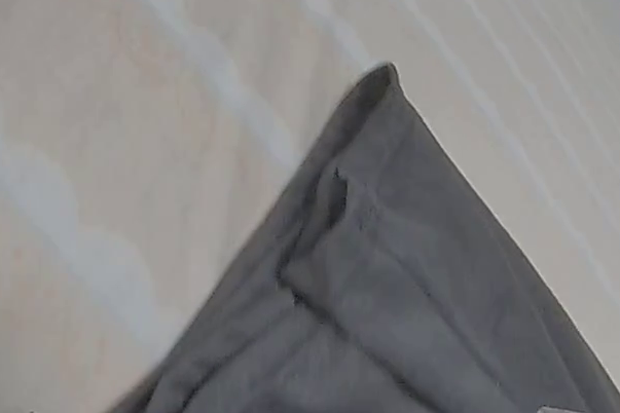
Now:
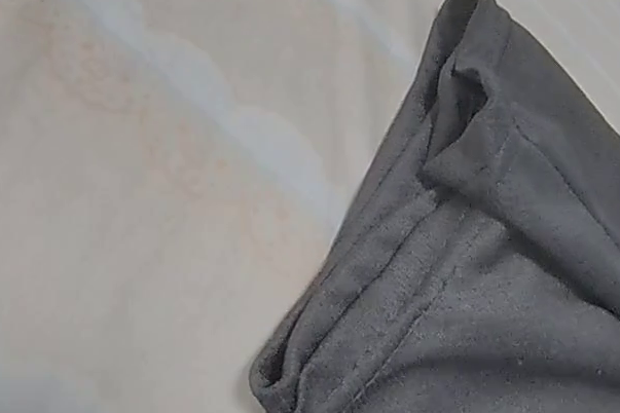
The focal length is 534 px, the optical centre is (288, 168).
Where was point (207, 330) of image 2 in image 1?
out of view
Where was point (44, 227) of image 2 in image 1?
out of view
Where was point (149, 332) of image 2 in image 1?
out of view
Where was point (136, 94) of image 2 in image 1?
out of view
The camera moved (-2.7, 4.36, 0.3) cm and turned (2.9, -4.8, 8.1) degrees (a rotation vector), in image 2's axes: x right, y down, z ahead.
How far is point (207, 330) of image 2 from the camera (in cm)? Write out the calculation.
Same point in image 1: out of view, so can't triangulate
Estimated depth ≈ 9.9 cm
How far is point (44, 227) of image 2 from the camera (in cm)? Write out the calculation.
Same point in image 1: out of view, so can't triangulate
Estimated depth ≈ 9.3 cm
